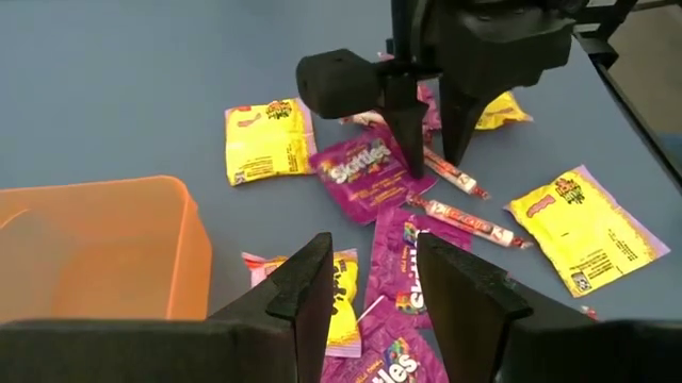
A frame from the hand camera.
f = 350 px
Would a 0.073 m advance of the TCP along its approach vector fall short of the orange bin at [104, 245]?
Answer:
yep
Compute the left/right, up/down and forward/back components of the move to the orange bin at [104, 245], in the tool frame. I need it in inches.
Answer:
It's 7.2 in left, 2.5 in down and 4.9 in forward.
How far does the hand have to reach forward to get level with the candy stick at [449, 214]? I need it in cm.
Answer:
Close to 14.2 cm.
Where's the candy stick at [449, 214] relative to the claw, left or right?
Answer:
right
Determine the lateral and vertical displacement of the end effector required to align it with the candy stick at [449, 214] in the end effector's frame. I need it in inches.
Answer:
You'd move 2.7 in right and 1.8 in down.
